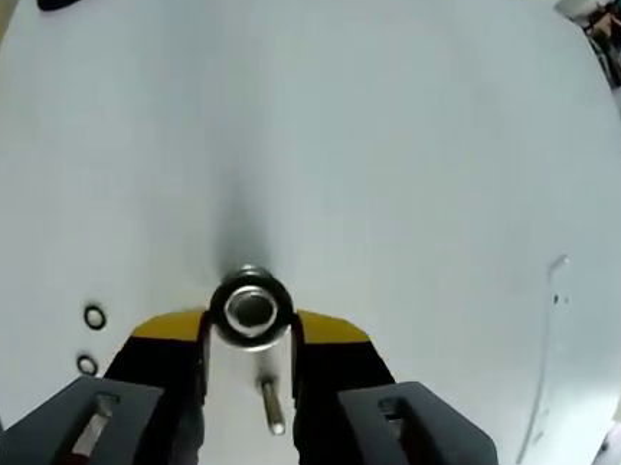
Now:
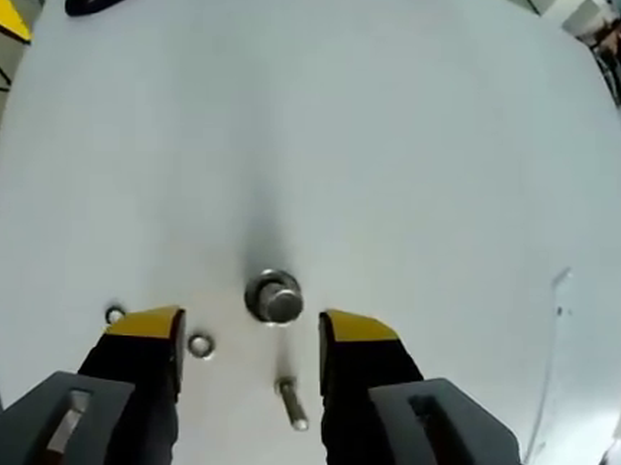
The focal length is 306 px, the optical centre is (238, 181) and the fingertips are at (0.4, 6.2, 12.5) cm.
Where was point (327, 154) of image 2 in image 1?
[310, 146]
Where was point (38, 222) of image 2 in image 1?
[17, 225]
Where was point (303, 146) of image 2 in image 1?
[284, 138]
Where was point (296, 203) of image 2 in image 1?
[277, 199]
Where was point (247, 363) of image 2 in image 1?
[227, 362]
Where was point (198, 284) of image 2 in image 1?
[177, 284]
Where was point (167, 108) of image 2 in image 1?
[141, 102]
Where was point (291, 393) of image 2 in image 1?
[272, 393]
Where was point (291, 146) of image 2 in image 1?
[272, 138]
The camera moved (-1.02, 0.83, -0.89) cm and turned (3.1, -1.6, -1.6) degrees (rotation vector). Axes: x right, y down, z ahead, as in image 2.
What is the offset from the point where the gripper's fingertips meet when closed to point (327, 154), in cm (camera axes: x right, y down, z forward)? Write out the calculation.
Match in image 1: (310, 146)
Lens distortion: small
Corrected for the turn = (310, 146) rotated by (-3.1, 1.6, 1.6) degrees = (319, 165)
Parallax in y = 165 - 154 = 11 px
Pixels from centre = 165 - 181 = -16 px
Depth = (focal length × move down - pixels from centre × move ahead) / parallax = (306 × 0.83 - (-16) × (-0.89)) / 11 = (253.98 - 14.24) / 11 = 239.74 / 11 = 21.8 cm
Right of the camera ≈ 6.5 cm
Down from the camera ≈ -2.0 cm
Offset = (right, down, depth) - fingertips = (6.5, -2.0, 21.8) - (0.4, 6.2, 12.5) = (6.1, -8.2, 9.3) cm
If I closed now, would that point be between the fingertips? no
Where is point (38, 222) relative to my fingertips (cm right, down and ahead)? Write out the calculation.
Match in image 1: (17, 225)
Lens distortion: too large to triangulate
Depth by eye ≈ 21.3 cm
Right of the camera ≈ -16.7 cm
Down from the camera ≈ 3.4 cm
Offset = (right, down, depth) - fingertips = (-16.7, 3.4, 21.3) - (0.4, 6.2, 12.5) = (-17.1, -2.8, 8.8) cm
If I closed now, would that point be between the fingertips? no
